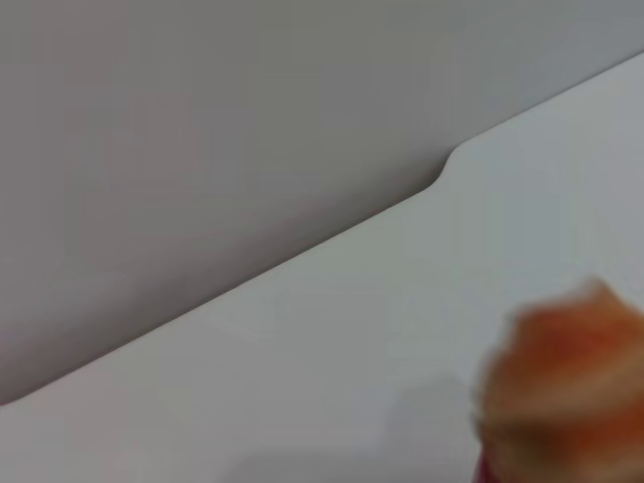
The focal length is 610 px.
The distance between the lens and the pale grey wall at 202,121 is 0.338 m.
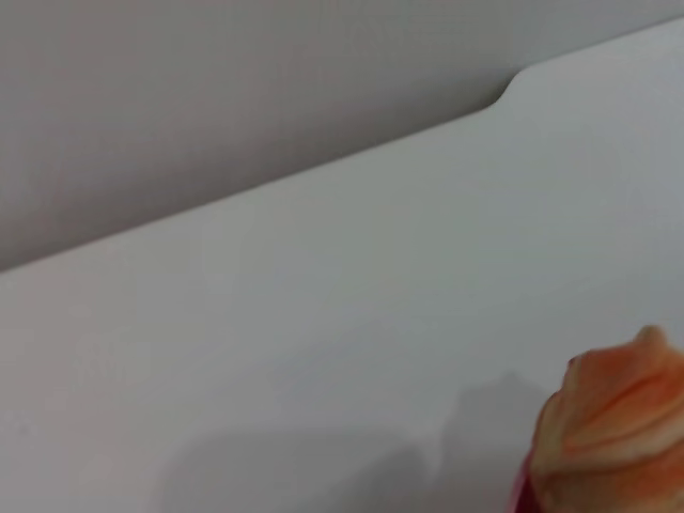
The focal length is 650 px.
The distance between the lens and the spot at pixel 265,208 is 0.361 m.
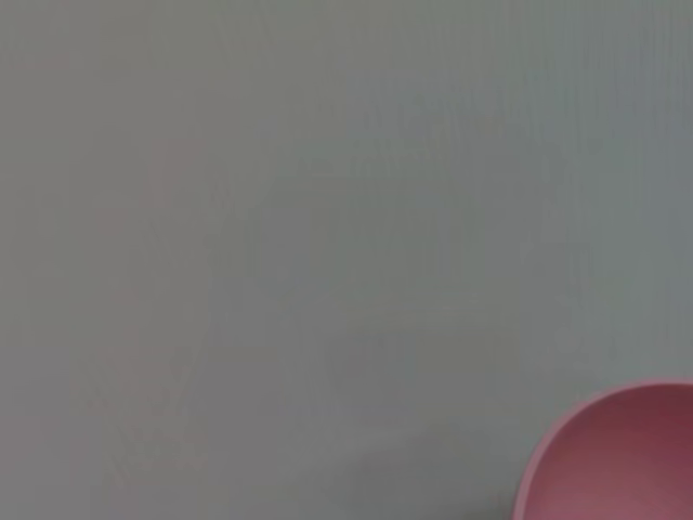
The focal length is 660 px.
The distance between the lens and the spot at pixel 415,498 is 0.400 m.
